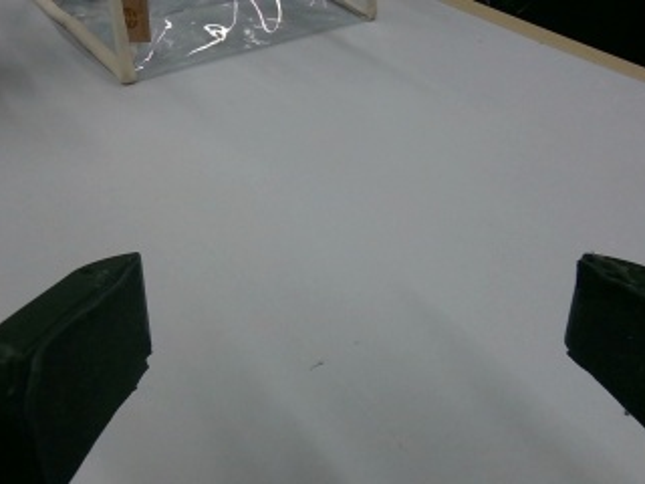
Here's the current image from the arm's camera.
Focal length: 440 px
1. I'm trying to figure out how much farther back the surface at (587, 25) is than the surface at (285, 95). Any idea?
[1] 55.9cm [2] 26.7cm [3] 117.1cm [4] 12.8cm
3
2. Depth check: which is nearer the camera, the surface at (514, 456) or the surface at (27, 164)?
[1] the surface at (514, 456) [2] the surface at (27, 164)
1
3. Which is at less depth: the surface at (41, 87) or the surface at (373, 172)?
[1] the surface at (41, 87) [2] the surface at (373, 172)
2
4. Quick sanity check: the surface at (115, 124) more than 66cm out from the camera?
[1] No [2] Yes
1
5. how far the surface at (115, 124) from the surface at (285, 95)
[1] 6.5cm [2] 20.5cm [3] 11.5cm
3
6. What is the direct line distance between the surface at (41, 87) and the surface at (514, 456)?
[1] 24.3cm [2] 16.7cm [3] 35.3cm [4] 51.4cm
3
